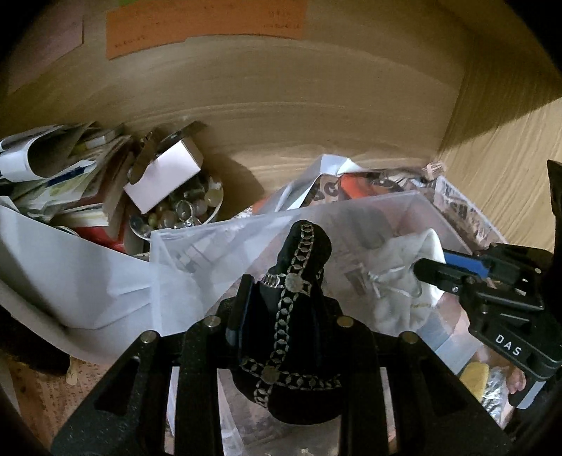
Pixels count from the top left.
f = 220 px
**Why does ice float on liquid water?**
Ice floats because it is less dense than liquid water.

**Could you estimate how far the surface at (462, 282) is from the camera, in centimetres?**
It's roughly 10 cm from the lens.

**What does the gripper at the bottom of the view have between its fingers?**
It is holding a dark, soft fabric item with a patterned cord.

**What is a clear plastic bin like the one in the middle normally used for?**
Storing things

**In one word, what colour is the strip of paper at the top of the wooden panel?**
Orange

